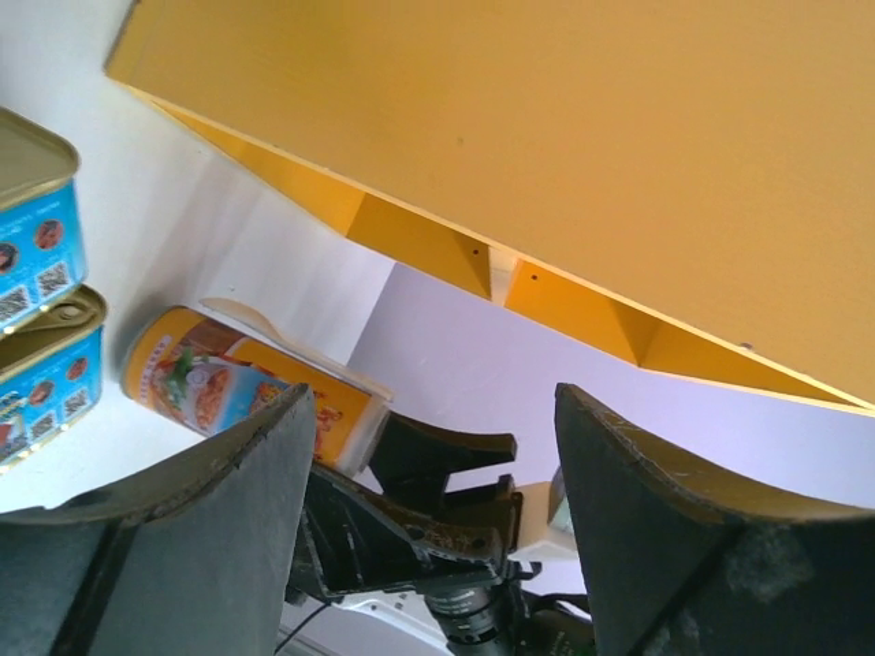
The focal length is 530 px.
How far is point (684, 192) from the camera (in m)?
0.197
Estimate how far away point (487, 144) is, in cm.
20.5
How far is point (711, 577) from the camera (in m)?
0.064
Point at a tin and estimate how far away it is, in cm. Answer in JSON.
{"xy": [41, 233], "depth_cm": 16.6}
